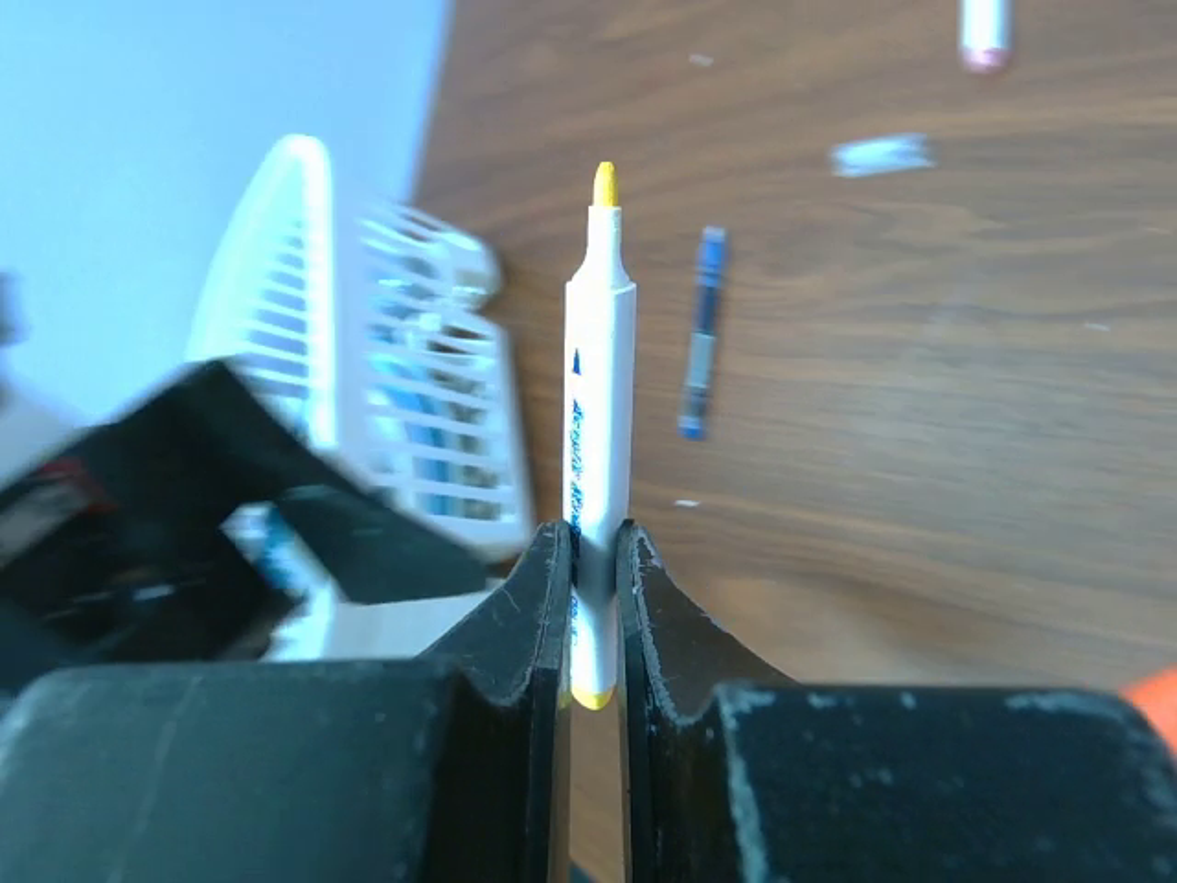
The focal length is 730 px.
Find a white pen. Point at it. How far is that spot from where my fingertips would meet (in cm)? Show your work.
Where the fingertips would meet: pixel (596, 540), depth ≈ 14.9 cm
White pen: pixel (598, 295), depth ≈ 12.7 cm
Forward = object depth - fingertip depth = 12.7 - 14.9 = -2.2 cm
Right of the fingertips ≈ 0.1 cm
Down from the fingertips ≈ -4.6 cm
Distance = √(forward² + right² + down²) = √((-2.2)² + 0.1² + (-4.6)²) = 5.1 cm
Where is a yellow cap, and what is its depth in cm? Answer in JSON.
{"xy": [611, 192], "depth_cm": 12.4}
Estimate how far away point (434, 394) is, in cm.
46.2
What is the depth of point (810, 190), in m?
0.370
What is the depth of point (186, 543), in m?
0.230
